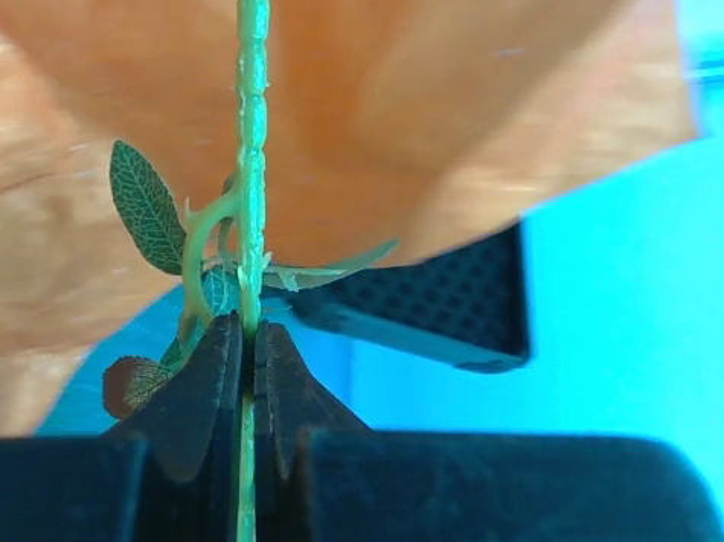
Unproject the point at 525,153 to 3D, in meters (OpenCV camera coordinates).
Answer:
(0.046, -0.034, 0.198)

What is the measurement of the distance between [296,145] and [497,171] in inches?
2.42

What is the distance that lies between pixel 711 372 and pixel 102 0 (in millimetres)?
726

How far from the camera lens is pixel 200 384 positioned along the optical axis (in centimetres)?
10.3

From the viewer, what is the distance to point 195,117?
213 millimetres

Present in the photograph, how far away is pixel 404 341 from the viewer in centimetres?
49.2

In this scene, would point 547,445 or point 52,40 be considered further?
point 52,40

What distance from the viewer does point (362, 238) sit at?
0.694 feet

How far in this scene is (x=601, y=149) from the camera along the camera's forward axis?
206 millimetres

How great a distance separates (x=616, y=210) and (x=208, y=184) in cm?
67.0

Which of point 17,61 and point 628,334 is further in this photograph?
point 628,334

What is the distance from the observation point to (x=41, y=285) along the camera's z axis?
227 millimetres

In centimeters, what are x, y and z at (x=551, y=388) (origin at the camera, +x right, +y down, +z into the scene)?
(20.2, 12.9, 76.4)

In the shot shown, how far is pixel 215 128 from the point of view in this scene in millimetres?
216

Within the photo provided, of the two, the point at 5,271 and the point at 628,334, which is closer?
the point at 5,271

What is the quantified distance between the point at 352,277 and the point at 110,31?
1.042 ft

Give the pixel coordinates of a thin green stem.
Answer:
[253, 121]

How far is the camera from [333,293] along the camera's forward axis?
1.544 feet
